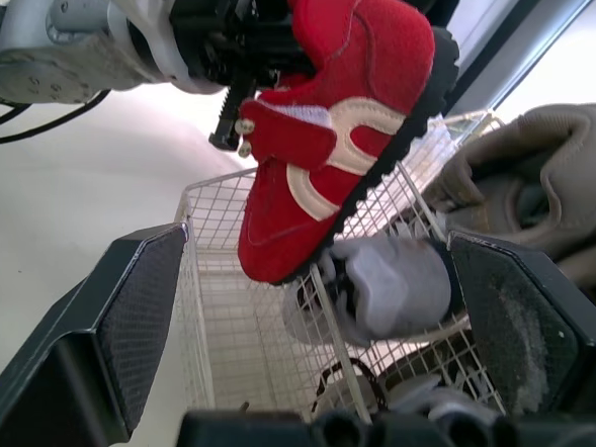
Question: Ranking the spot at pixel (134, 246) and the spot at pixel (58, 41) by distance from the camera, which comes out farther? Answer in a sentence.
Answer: The spot at pixel (58, 41) sits farther back.

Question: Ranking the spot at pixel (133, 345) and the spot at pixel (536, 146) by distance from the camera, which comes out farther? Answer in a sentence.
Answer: The spot at pixel (536, 146) sits farther back.

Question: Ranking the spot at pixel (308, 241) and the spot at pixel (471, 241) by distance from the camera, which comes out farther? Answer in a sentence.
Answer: The spot at pixel (308, 241) sits farther back.

